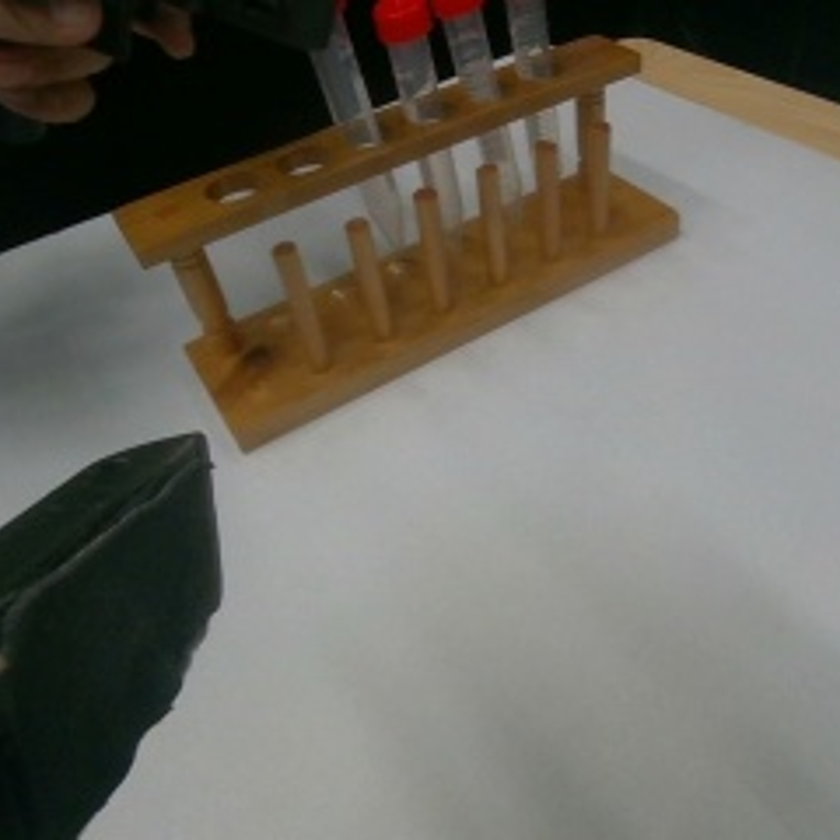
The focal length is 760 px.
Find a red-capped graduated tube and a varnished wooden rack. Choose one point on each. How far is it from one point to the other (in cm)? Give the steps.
Red-capped graduated tube: at (470, 43), depth ≈ 31.8 cm
Varnished wooden rack: at (285, 358), depth ≈ 33.0 cm
Difference across the image ≈ 15.4 cm
Depth difference = 33.0 − 31.8 = 1.2 cm
Total distance = √(difference across the image² + depth difference²) = √(15.4² + 1.2²) = 15.4 cm
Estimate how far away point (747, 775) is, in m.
0.213
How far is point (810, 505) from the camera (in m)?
0.274
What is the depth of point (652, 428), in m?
0.306
